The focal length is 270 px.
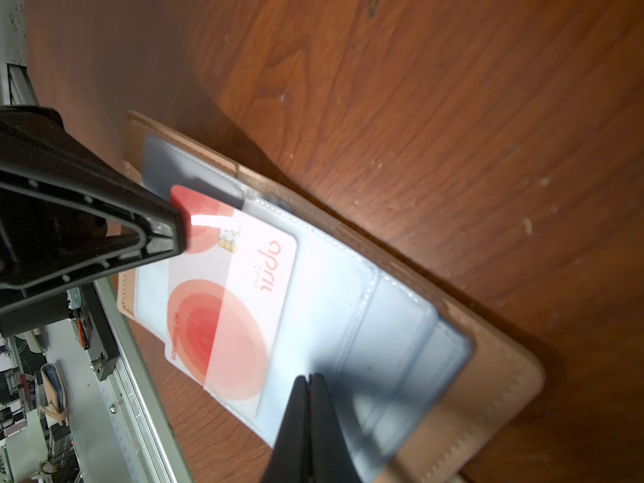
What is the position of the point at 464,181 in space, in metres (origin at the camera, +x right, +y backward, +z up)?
(0.033, -0.065, 0.013)

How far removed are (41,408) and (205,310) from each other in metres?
0.732

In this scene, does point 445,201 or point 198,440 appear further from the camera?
point 198,440

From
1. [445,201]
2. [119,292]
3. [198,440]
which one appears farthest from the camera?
[198,440]

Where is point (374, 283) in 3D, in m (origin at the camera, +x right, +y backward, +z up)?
(0.014, -0.077, -0.011)

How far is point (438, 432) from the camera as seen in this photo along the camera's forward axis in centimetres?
7.6

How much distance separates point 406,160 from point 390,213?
0.045ft

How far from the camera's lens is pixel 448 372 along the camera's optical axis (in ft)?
0.230

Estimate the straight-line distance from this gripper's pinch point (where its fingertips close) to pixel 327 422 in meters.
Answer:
0.025

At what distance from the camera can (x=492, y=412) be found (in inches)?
2.69

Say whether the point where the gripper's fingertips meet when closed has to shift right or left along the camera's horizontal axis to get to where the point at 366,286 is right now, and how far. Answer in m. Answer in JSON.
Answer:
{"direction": "right", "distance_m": 0.018}

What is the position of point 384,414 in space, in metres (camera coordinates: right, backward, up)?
(0.018, -0.082, -0.048)

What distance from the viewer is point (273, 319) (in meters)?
0.097

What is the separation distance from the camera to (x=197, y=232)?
10.6 centimetres

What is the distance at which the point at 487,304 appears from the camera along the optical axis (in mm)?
67

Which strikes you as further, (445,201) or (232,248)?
(232,248)

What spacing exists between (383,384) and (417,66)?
0.080m

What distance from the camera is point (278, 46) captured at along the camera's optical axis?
0.290 ft

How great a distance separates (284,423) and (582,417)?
66mm

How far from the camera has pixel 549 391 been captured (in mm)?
63

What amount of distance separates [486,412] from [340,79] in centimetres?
9.0

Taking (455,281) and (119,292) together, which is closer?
(455,281)

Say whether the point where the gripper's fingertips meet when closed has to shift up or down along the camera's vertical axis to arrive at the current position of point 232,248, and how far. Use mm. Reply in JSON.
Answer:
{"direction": "up", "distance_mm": 46}

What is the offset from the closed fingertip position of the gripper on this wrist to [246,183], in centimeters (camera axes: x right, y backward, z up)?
(-2.1, 0.0, 6.8)

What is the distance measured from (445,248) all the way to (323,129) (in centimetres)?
4.8

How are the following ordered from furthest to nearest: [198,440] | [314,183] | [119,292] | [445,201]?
1. [198,440]
2. [119,292]
3. [314,183]
4. [445,201]

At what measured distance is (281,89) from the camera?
91 mm
